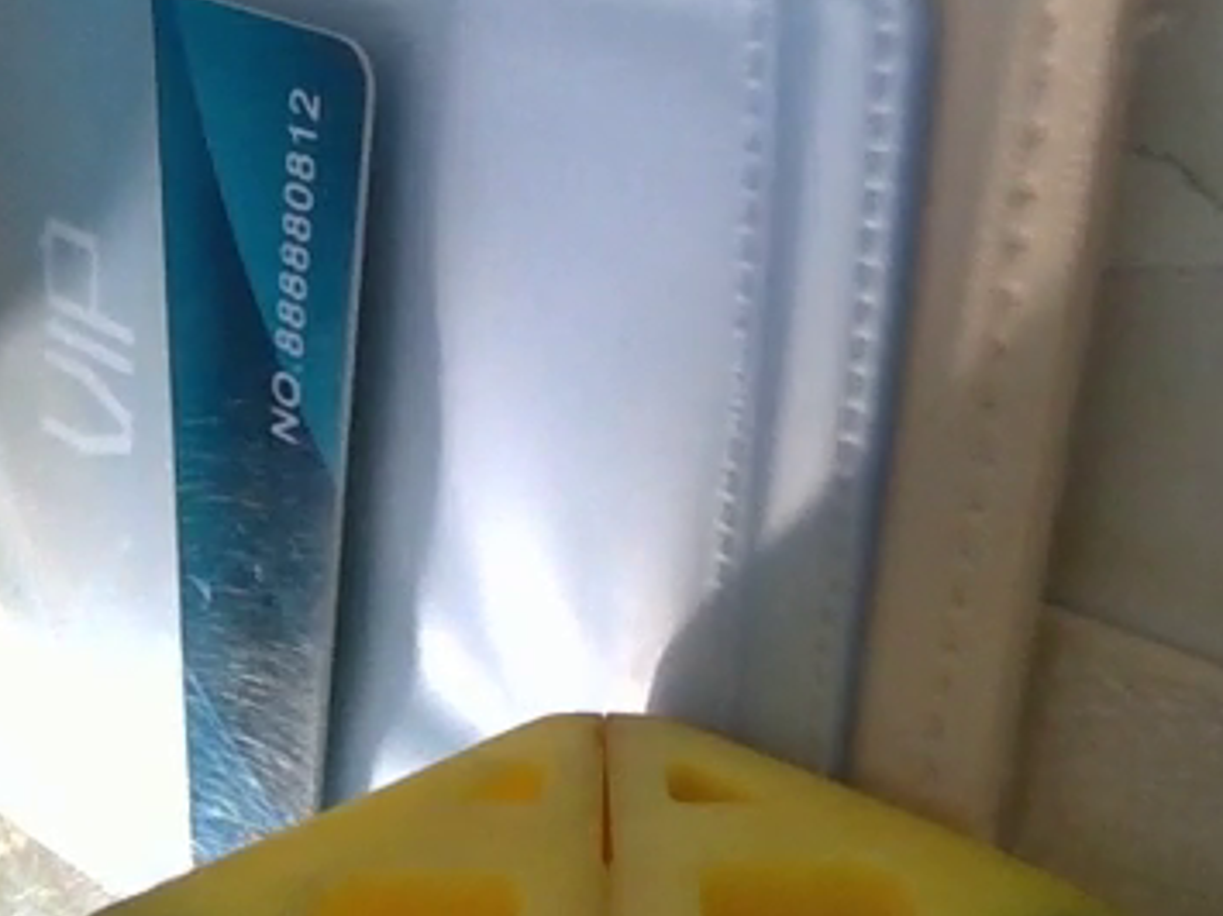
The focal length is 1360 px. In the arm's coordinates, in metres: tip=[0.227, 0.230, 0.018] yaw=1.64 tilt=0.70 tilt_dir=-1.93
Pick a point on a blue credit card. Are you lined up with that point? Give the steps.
Blue credit card: pixel (142, 149)
Spot straight below the gripper: (665, 740)
Offset right in the image ~ -0.043 m
Offset up in the image ~ 0.042 m
Image right, in the arm's axes = (cos(yaw), sin(yaw)) = (cos(1.64), sin(1.64)) = (-0.069, 0.998)
Image up, in the arm's axes = (-sin(yaw), cos(yaw)) = (-0.998, -0.069)
Move = offset right * image right + offset up * image up = -0.043 * (-0.069, 0.998) + 0.042 * (-0.998, -0.069) = (-0.039, -0.046) m
Goal = tip + move = (0.227, 0.230) + (-0.039, -0.046) = (0.188, 0.184) m
Distance to move = sqrt((-0.039)**2 + (-0.046)**2) = 0.060 m
Lined up (within 0.02 m)? 0.060 >= 0.02, so no
